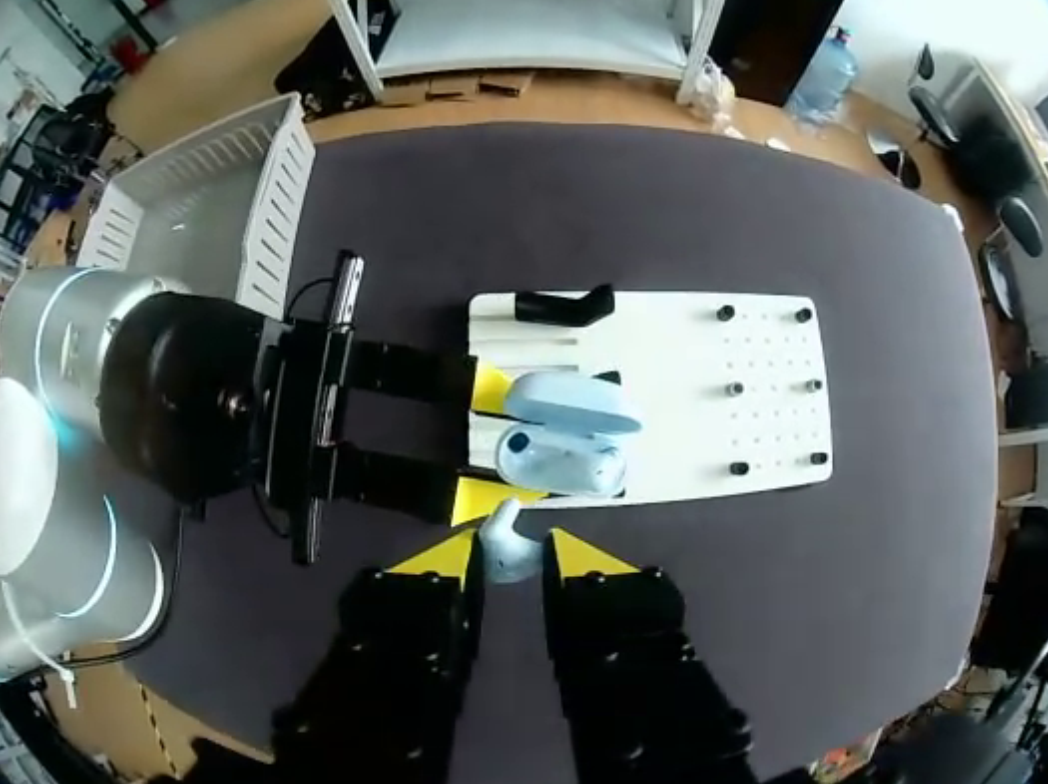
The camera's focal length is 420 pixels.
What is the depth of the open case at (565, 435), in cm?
14.7
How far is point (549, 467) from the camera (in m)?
0.146
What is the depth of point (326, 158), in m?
0.359
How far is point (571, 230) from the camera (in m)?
0.332
